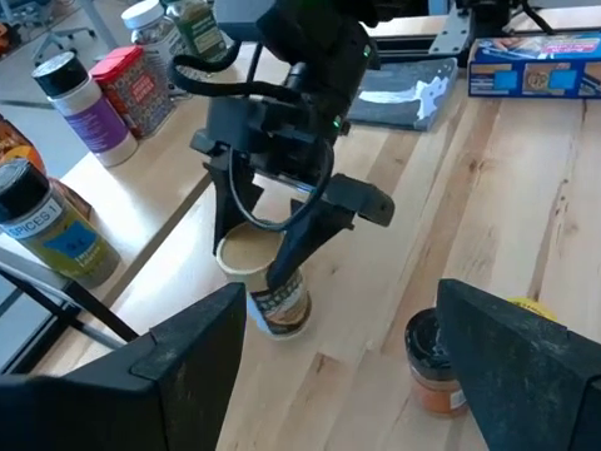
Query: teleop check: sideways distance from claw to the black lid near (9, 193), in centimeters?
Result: 19.5 centimeters to the left
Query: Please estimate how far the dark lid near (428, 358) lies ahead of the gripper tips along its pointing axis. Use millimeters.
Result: About 122 millimeters
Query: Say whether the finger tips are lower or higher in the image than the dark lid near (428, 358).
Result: Higher
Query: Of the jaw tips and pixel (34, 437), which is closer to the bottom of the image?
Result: Pixel (34, 437)
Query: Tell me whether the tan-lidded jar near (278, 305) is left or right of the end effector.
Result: Left
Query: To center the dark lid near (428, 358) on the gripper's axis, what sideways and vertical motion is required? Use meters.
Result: 0.073 meters to the right, 0.113 meters down
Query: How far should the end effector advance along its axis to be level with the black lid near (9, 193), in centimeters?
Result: About 15.0 centimeters
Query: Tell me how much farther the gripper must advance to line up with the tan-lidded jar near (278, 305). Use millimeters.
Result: About 202 millimeters
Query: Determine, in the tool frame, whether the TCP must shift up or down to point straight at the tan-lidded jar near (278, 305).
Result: Down
